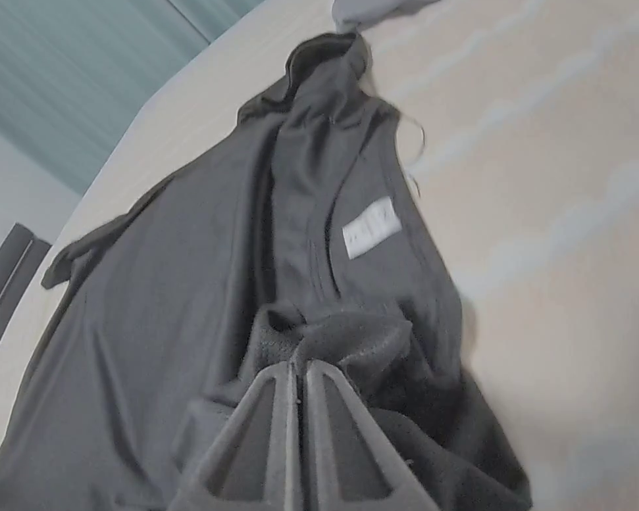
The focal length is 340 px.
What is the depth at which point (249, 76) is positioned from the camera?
0.471 m

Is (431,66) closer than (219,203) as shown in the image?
Yes

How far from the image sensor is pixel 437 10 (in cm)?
25.0

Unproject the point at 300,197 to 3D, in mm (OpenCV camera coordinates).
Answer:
(-13, -38, 226)

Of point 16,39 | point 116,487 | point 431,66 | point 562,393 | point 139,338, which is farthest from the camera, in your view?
point 16,39

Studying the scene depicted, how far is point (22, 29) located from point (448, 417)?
90.56 inches

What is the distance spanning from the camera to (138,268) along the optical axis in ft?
1.067

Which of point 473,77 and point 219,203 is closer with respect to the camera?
point 473,77

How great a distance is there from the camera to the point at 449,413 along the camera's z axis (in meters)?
0.108

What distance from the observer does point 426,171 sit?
0.176 meters

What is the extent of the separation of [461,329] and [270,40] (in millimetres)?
594

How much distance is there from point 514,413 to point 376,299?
72 mm

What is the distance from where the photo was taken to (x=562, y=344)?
10.4 centimetres

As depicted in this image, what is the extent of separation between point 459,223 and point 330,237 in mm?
71

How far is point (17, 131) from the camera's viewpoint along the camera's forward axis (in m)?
1.688

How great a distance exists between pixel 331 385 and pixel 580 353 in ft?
0.277

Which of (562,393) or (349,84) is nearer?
(562,393)

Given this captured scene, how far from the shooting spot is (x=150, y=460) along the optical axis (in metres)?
0.172

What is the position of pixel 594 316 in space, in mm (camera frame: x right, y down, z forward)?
(94, 24, 101)

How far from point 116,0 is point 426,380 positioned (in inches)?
74.14

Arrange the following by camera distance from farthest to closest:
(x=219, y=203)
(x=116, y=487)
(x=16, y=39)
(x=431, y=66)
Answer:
(x=16, y=39)
(x=219, y=203)
(x=431, y=66)
(x=116, y=487)

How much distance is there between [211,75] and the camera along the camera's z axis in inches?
27.01

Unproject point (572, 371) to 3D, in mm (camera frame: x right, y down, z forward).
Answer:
(83, 41, 98)
